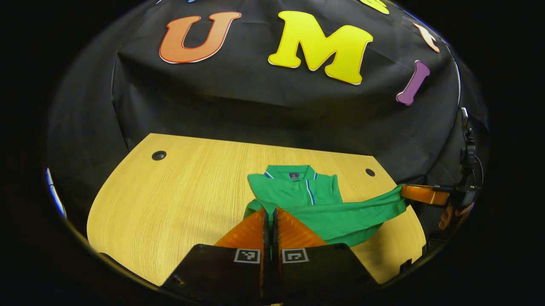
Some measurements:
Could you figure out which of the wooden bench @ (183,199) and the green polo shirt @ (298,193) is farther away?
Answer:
The green polo shirt
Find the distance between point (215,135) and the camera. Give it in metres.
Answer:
0.509 metres
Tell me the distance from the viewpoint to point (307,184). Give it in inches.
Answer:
14.2 inches
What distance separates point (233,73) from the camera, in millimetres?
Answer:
354 millimetres
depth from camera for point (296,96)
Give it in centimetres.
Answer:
40.8 centimetres
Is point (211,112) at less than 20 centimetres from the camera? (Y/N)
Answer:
N
